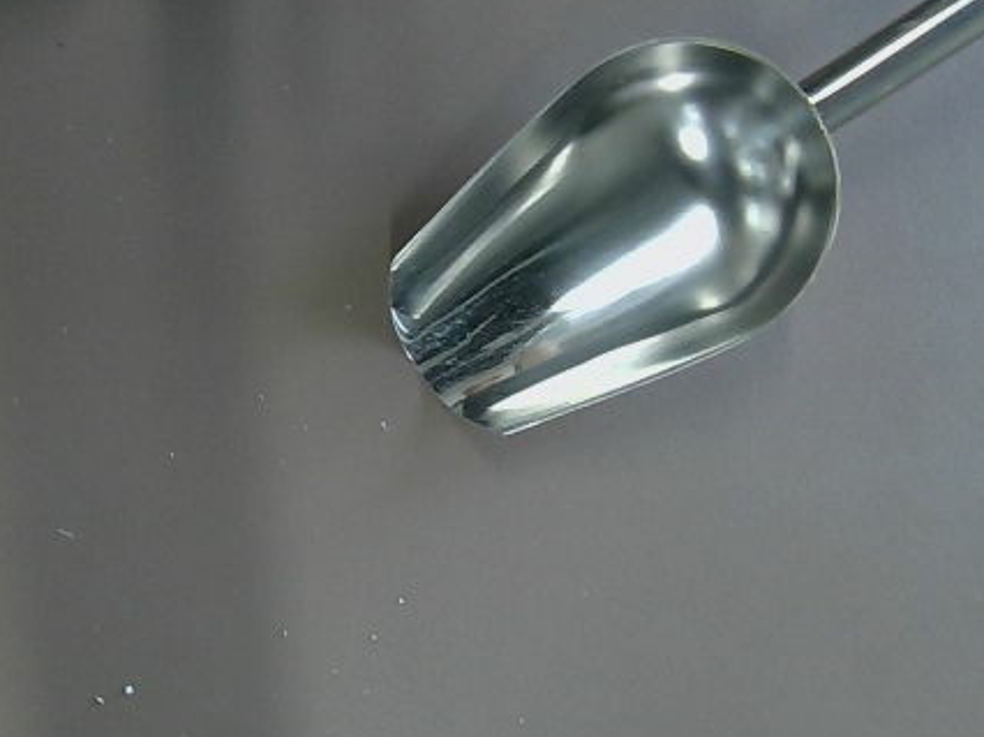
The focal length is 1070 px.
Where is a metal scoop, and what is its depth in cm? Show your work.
Pixel: (657, 213)
Opposite edges: (678, 41), (831, 238)
Size in pixels = √((831 - 678)² + (238 - 41)²) = 249 px
True size ≈ 7.7 cm
Depth = focal length × true size / size in pixels = 1070 × 7.7 / 249 = 33.1 cm
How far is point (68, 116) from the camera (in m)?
0.37
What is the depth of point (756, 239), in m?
0.34
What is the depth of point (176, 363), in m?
0.37
